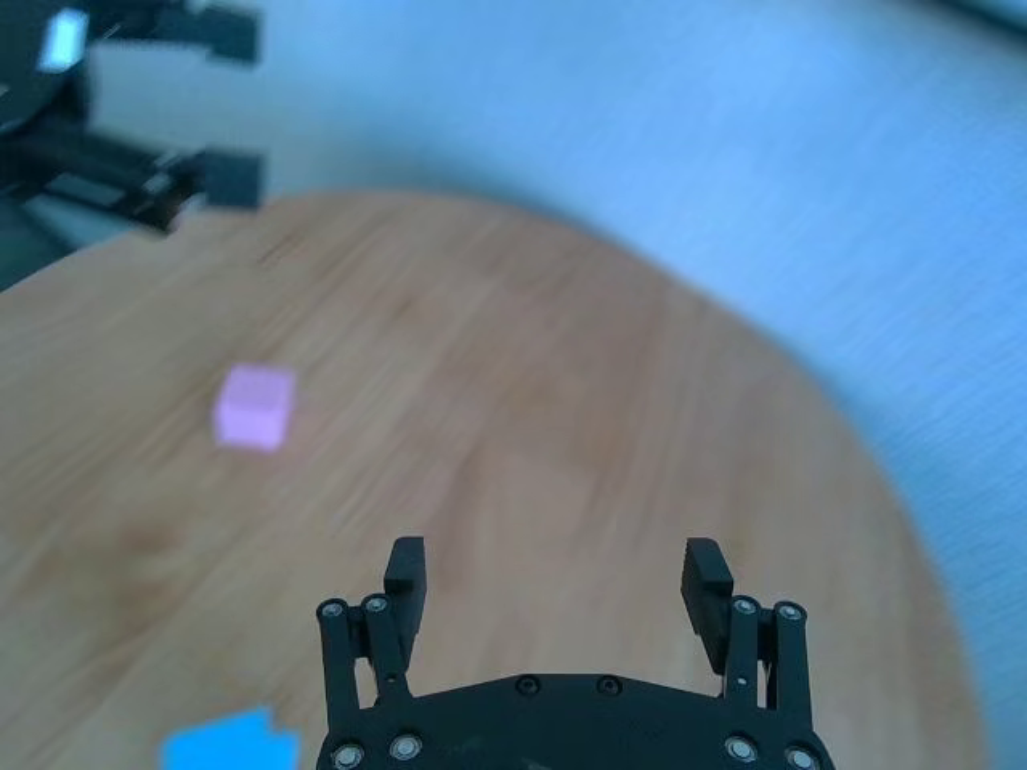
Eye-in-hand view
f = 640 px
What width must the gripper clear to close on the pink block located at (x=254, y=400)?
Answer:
3.8 cm
